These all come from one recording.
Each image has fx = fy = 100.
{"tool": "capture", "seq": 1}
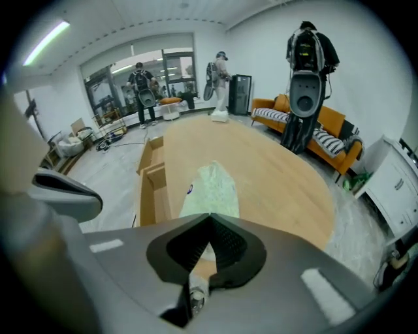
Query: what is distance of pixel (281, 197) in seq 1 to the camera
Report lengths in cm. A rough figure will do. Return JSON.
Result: {"result_cm": 21}
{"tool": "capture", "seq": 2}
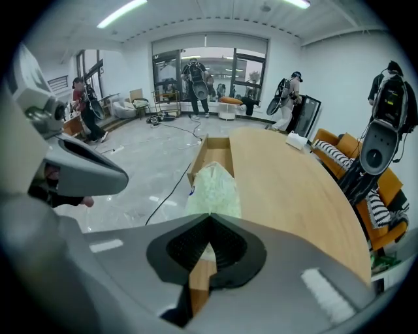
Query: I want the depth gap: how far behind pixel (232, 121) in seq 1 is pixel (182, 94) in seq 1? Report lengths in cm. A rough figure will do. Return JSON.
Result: {"result_cm": 193}
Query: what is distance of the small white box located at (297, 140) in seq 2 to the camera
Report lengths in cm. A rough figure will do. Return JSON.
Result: {"result_cm": 43}
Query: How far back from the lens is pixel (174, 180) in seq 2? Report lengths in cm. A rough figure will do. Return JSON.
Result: {"result_cm": 82}
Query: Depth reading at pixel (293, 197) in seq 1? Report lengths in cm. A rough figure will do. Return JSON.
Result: {"result_cm": 20}
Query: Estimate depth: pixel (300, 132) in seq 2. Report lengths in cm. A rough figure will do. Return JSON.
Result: {"result_cm": 173}
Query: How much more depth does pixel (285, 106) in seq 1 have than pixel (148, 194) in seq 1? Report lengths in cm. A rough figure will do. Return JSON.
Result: {"result_cm": 91}
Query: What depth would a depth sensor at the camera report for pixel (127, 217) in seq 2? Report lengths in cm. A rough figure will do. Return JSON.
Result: {"result_cm": 54}
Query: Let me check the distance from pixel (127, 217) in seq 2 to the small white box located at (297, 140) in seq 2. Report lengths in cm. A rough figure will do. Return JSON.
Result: {"result_cm": 118}
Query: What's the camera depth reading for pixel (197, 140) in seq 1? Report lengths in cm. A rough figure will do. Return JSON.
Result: {"result_cm": 44}
